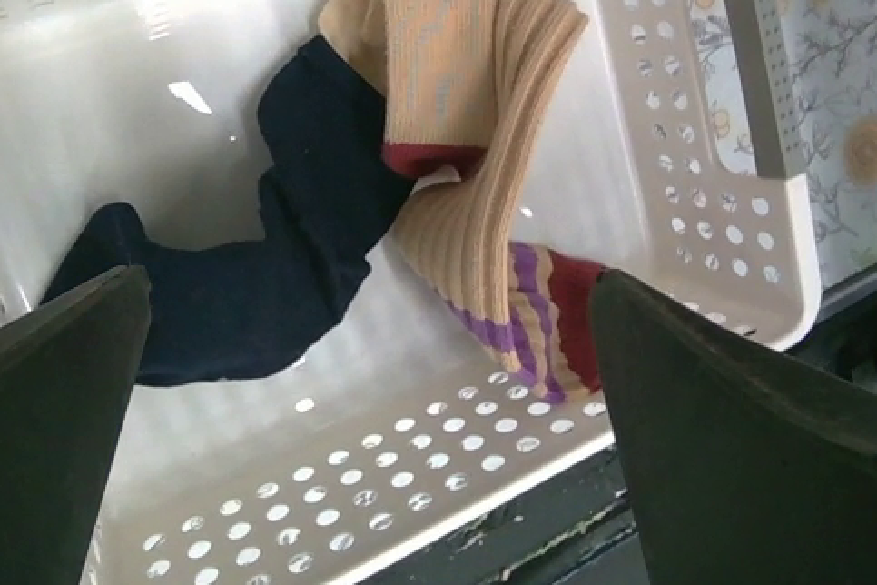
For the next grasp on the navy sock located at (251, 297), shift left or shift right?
left
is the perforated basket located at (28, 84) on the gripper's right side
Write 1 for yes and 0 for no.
0
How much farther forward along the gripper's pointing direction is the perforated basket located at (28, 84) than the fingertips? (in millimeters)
about 118 mm
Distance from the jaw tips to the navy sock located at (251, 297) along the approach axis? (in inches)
about 2.1 in
